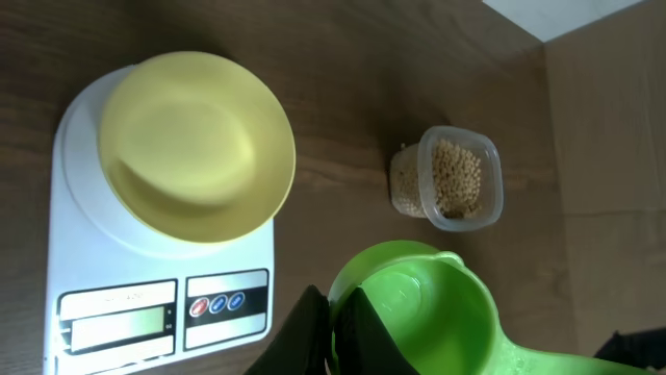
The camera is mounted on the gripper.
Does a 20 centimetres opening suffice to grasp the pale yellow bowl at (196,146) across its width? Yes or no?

yes

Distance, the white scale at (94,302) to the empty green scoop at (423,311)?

21.4 centimetres

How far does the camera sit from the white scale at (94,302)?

21.5 centimetres

